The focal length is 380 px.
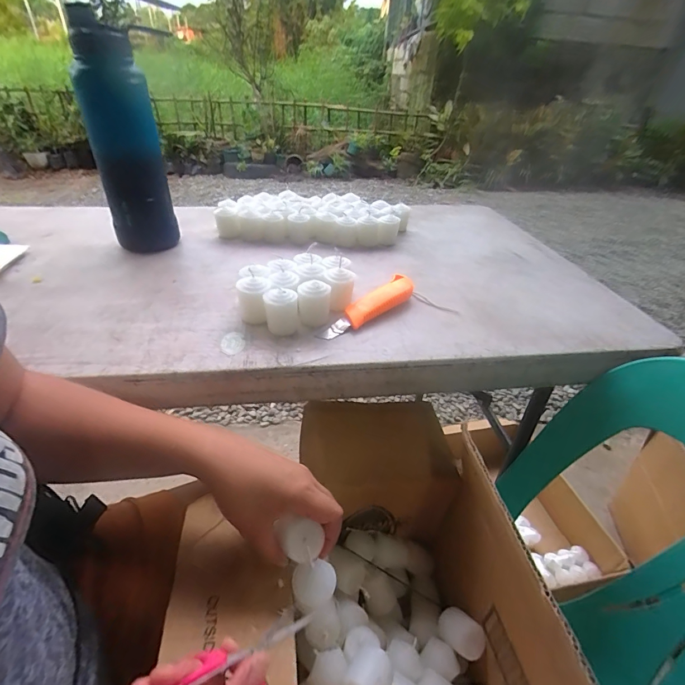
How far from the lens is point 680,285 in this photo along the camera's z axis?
223.3 centimetres

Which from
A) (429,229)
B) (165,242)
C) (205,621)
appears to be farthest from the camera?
(429,229)

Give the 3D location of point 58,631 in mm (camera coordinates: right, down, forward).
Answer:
(-192, 196, 259)

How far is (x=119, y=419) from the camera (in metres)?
0.323

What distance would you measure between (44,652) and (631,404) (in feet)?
1.818

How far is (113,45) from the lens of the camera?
0.477 meters

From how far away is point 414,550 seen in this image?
1.672 ft

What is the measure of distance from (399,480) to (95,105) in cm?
61.0

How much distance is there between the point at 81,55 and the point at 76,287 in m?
0.283

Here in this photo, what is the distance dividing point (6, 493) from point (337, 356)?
276 mm

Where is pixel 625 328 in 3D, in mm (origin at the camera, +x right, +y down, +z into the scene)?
(344, -17, 465)

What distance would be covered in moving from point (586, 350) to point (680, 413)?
0.339 ft

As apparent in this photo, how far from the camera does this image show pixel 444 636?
42.2 cm

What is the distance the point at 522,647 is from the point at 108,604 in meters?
0.389

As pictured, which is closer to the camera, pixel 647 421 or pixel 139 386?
pixel 139 386

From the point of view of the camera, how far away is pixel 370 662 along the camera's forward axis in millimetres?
334

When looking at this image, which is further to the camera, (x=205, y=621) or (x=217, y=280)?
(x=217, y=280)

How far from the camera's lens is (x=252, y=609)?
12.54 inches

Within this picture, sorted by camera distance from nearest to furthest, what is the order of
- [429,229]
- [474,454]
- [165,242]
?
[474,454], [165,242], [429,229]

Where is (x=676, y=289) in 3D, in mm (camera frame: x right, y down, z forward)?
(1934, -309, 2214)

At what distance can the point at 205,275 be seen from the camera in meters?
0.547

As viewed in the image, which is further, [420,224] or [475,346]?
[420,224]

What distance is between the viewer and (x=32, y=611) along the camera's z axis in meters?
0.245
